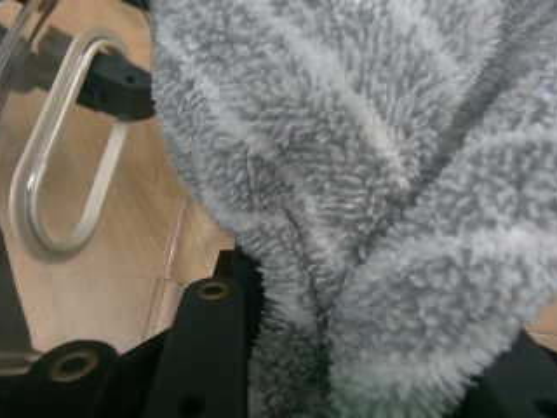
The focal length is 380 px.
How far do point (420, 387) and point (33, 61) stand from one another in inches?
5.41

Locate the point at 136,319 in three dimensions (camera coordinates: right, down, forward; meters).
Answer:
(-0.081, 0.063, 0.217)

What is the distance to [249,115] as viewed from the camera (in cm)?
6.9

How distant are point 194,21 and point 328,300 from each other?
0.190 feet

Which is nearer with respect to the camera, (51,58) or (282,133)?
(282,133)

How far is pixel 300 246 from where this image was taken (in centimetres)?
7.6

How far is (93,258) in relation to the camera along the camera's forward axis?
23.1 centimetres

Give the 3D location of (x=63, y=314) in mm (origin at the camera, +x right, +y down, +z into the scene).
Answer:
(-125, 61, 220)

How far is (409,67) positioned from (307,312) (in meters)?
0.049

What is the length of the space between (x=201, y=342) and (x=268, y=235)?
0.081 feet

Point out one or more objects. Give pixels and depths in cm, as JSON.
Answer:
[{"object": "towel", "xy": [401, 175], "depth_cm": 6.6}]

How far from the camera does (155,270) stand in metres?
0.226

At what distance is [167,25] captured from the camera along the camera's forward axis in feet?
0.232

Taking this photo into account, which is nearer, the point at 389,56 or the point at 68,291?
the point at 389,56

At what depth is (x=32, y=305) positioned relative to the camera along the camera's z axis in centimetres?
22.3

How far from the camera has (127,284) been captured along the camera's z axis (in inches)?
8.83

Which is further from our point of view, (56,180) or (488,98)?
(56,180)

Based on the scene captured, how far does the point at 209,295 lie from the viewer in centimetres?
7.7
